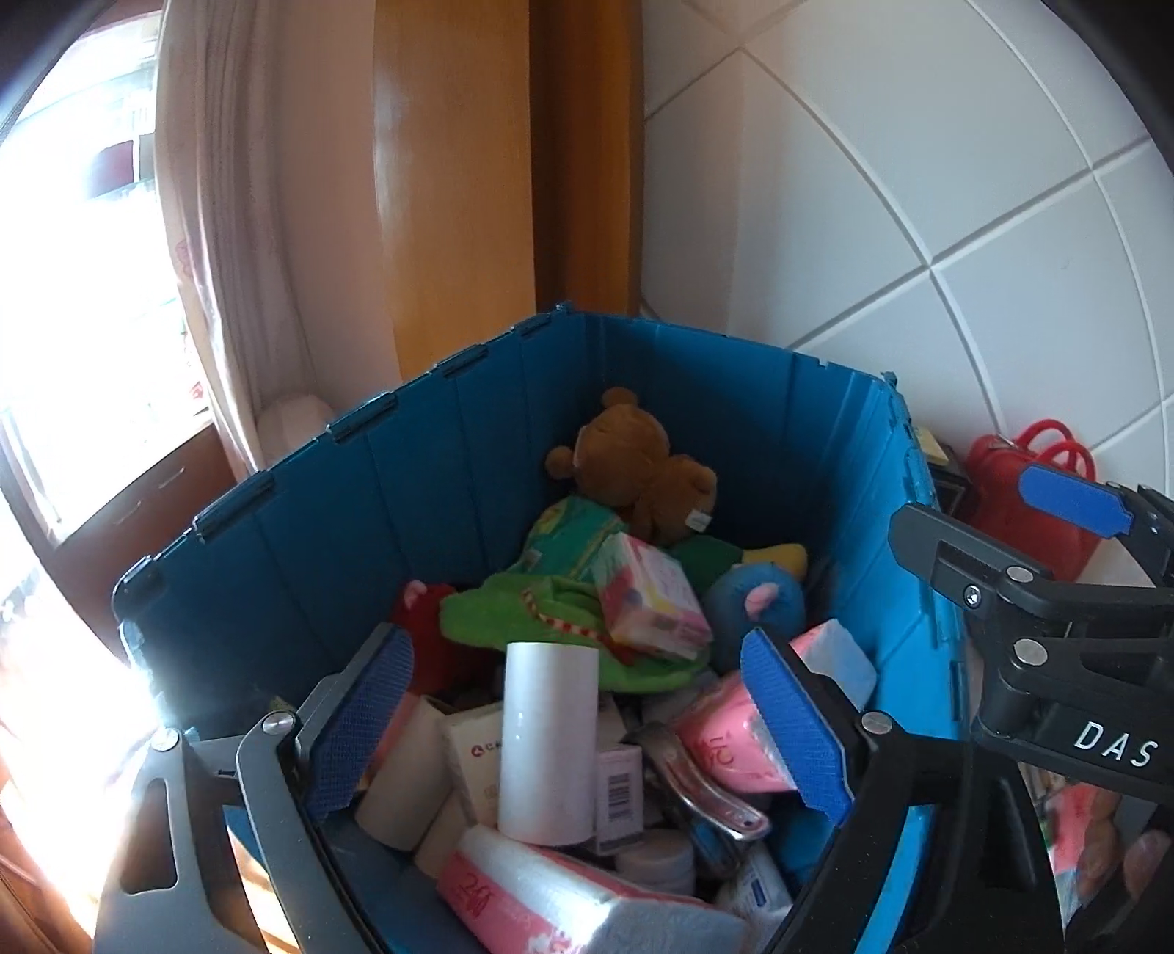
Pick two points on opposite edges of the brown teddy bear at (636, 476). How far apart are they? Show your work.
Physical size ≈ 17.3 cm
Edge pixels: (583, 427), (696, 530)
Apparent size = √((696 − 583)² + (530 − 427)²) = 153 px
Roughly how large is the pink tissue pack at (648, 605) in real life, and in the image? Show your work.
Physical size ≈ 10.0 cm
Edge pixels: (617, 534), (671, 657)
Apparent size = √((671 − 617)² + (657 − 534)²) = 134 px
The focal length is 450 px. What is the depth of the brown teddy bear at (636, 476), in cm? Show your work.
Depth = focal length × physical size / apparent size = 450 × 17.3 / 153 = 50.9 cm
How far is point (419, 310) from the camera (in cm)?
67.9
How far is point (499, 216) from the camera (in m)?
0.53
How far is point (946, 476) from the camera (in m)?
0.47
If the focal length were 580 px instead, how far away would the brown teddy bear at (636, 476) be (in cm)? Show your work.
Depth = focal length × physical size / apparent size = 580 × 17.3 / 153 = 65.6 cm
